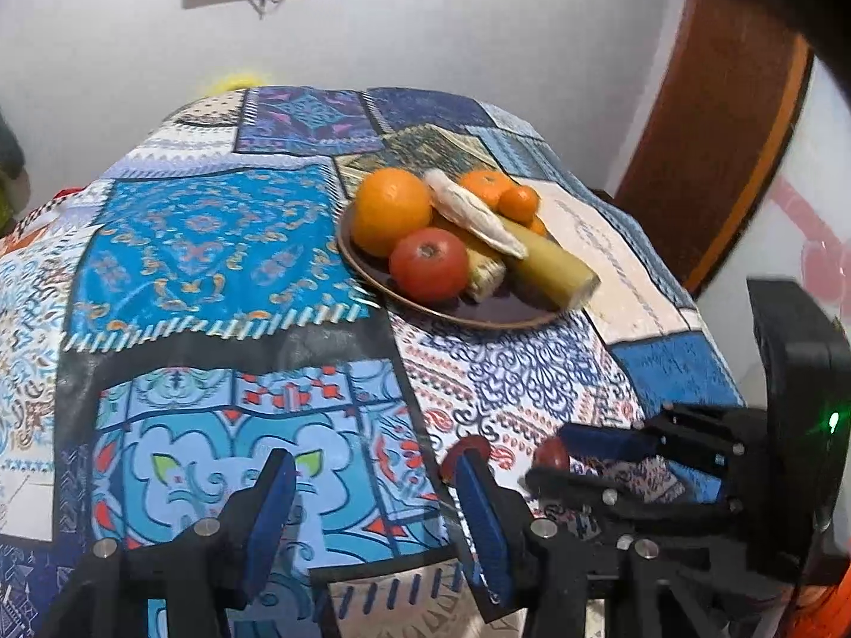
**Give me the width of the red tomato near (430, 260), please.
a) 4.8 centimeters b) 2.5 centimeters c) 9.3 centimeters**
a)

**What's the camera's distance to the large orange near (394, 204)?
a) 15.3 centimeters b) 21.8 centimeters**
b)

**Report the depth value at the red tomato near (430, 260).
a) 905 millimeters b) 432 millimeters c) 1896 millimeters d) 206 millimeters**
d)

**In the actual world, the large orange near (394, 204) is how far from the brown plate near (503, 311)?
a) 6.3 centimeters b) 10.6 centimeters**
b)

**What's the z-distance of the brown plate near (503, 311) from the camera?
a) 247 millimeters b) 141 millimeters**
a)

